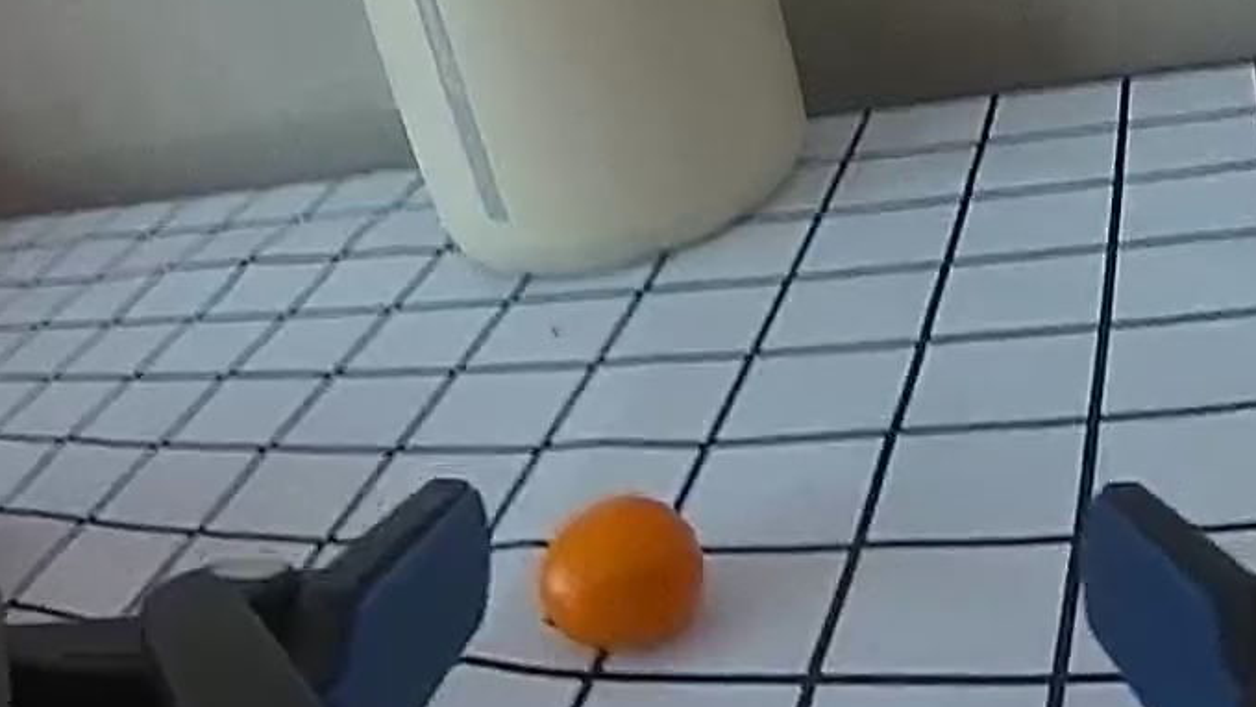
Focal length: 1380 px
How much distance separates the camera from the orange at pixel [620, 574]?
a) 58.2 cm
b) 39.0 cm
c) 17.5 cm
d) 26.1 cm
d
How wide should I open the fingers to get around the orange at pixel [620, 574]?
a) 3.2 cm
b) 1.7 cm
a
